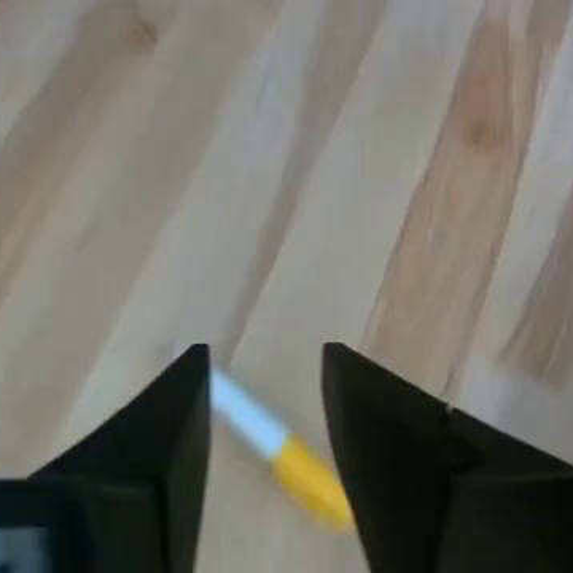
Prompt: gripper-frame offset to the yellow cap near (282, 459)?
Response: right by 0.3 inches, down by 2.5 inches, forward by 2.0 inches

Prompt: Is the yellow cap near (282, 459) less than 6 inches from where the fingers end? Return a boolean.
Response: true

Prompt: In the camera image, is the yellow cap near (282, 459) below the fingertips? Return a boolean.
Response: true

